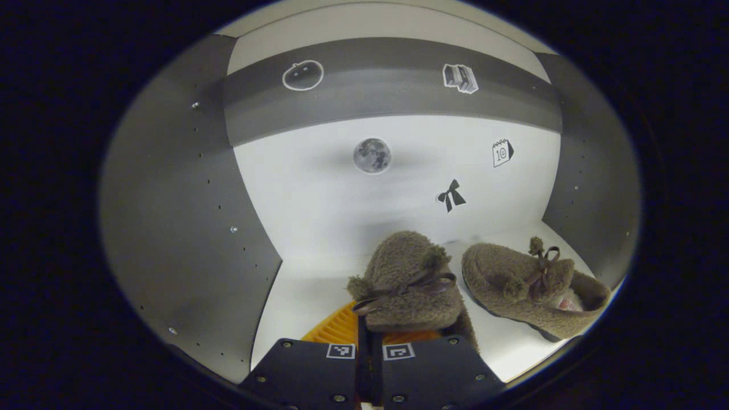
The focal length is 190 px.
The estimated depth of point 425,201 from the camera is 8.0 inches.
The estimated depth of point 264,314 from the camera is 6.3 inches.
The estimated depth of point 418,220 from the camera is 8.5 inches.
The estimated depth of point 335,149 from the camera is 6.5 inches.
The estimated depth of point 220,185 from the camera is 5.4 inches.
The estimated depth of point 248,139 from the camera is 5.9 inches.
